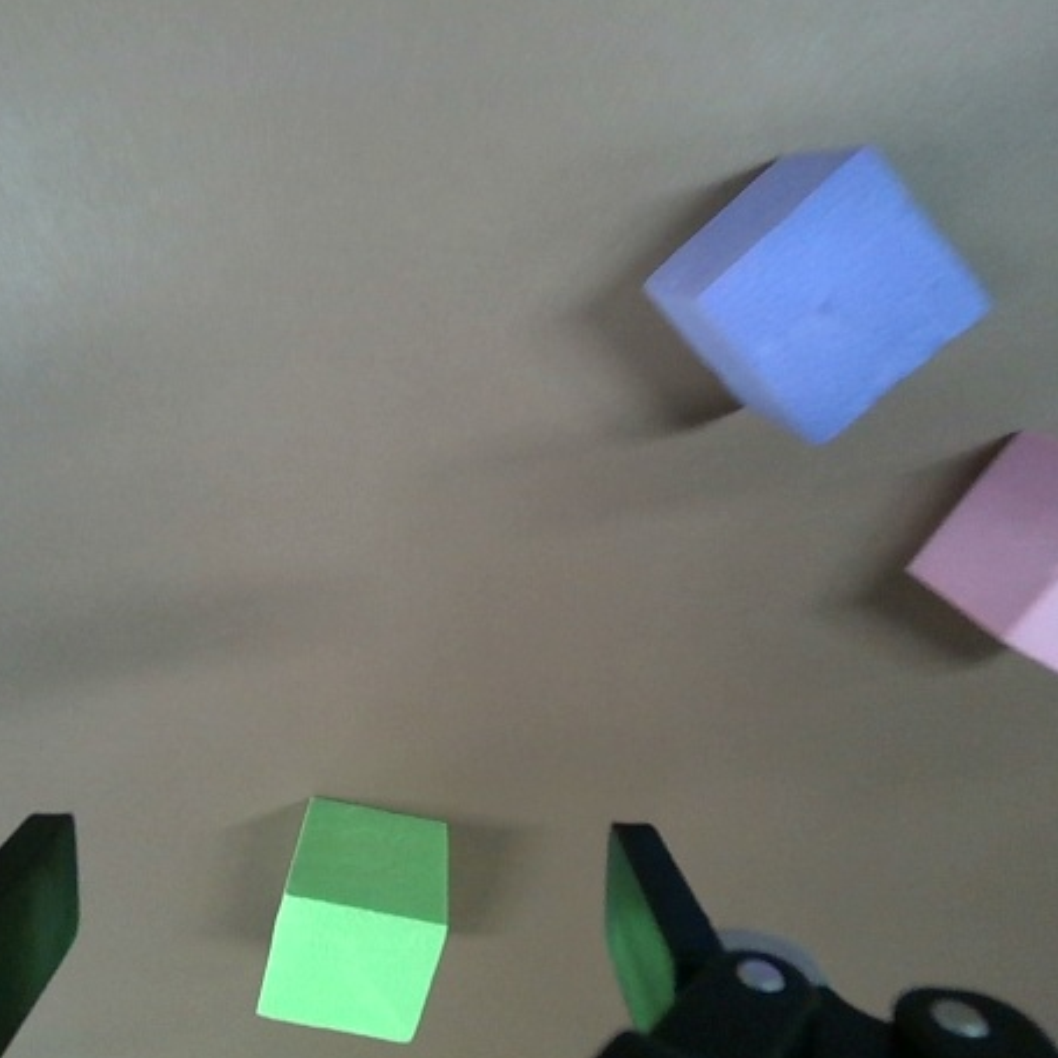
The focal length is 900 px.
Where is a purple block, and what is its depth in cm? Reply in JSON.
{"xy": [1031, 556], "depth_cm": 28.4}
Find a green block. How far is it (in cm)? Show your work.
Location: (363, 910)
Endpoints: (283, 905), (444, 938)
Apparent span = √((444 - 283)² + (938 - 905)²) = 164 px
Physical span ≈ 6.0 cm
Depth = focal length · physical span / apparent span = 900 · 6.0 / 164 = 32.9 cm
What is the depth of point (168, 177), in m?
0.293
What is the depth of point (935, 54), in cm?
27.5
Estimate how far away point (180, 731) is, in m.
0.367
